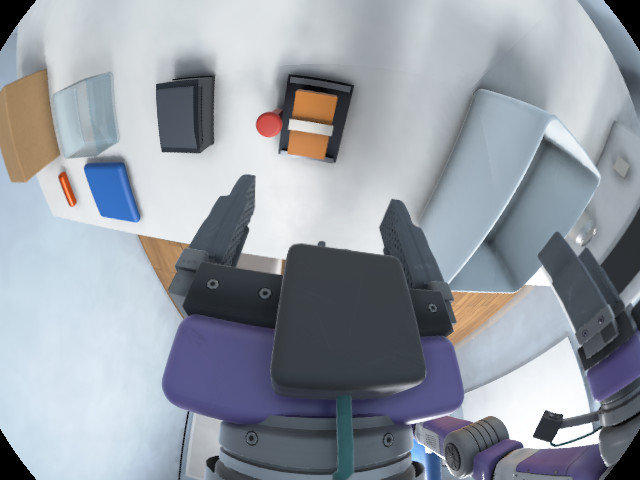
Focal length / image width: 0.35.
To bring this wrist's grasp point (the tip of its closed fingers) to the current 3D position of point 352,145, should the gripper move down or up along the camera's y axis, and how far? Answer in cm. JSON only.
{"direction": "up", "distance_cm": 10.1}

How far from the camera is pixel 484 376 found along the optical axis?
2.297 m

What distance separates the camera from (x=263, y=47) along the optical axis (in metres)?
0.192

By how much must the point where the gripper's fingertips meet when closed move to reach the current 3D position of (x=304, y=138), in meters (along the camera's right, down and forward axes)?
(-0.019, -0.088, 0.079)

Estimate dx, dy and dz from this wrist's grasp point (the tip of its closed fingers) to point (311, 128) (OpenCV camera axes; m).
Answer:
(-0.011, -0.094, 0.067)

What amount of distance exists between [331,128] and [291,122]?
0.044 m

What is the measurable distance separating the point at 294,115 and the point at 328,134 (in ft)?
0.142

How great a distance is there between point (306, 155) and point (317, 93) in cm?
7.4

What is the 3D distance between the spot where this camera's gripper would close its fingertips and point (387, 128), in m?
0.184

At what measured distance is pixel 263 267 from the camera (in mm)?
1253

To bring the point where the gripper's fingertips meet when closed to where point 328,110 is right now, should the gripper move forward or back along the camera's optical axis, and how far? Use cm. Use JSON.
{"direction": "forward", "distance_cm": 5.7}

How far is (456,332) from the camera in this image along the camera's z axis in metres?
2.815

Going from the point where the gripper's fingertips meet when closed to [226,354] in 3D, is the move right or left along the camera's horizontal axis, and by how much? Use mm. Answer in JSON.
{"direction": "left", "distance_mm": 26}

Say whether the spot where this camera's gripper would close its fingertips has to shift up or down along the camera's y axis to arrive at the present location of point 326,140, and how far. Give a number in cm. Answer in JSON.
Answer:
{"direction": "up", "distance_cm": 8.6}

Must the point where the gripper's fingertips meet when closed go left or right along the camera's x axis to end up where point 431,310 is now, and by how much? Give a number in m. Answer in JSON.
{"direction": "right", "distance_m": 0.040}

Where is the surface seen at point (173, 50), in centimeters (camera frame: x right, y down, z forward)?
(-19.5, -25.3, 17.5)

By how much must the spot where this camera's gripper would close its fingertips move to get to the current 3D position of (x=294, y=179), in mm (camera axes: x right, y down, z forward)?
(-39, -62, 164)

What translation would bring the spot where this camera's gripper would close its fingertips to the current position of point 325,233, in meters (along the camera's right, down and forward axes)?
(0.008, 0.015, 0.234)

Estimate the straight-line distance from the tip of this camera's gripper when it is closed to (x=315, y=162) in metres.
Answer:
0.167

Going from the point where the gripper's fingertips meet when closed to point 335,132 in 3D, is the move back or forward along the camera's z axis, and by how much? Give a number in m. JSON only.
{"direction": "forward", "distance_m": 0.110}
